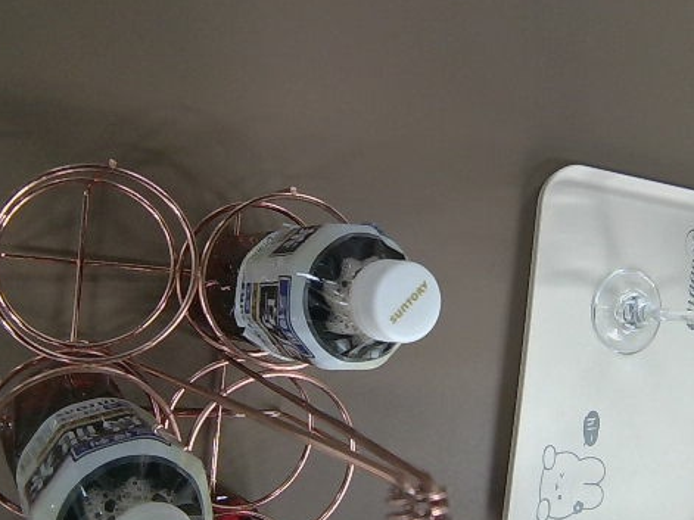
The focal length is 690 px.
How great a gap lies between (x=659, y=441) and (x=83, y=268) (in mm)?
468

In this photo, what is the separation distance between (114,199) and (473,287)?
0.25m

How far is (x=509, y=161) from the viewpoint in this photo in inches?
20.25

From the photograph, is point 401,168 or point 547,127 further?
point 547,127

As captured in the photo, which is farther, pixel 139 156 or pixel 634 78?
pixel 634 78

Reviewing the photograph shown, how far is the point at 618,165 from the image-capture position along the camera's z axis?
54.9 cm

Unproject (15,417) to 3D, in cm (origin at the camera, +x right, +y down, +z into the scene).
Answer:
(-17.1, 8.1, 35.8)

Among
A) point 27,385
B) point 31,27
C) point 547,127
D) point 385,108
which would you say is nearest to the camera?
point 27,385

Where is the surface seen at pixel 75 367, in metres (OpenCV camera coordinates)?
(-0.146, 0.058, 0.375)

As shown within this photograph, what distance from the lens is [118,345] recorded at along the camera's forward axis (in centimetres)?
41.7

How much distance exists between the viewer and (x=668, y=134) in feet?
1.86

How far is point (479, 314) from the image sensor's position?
1.656 feet

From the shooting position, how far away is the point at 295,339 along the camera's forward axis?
28.9 centimetres

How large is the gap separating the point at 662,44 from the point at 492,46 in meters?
0.17

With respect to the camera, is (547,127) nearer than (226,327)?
No

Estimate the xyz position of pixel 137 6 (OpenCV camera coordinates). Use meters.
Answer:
(-0.126, -0.153, 0.425)

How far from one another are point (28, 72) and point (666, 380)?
523mm

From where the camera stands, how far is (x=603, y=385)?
541 mm

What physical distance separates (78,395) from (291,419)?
0.504ft

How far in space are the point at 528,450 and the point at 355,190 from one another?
0.24 meters

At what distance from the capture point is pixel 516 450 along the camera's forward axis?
50.9 cm

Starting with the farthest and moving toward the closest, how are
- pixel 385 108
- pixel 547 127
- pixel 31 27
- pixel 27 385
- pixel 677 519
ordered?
1. pixel 677 519
2. pixel 547 127
3. pixel 385 108
4. pixel 31 27
5. pixel 27 385

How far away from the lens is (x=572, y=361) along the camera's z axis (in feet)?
1.74
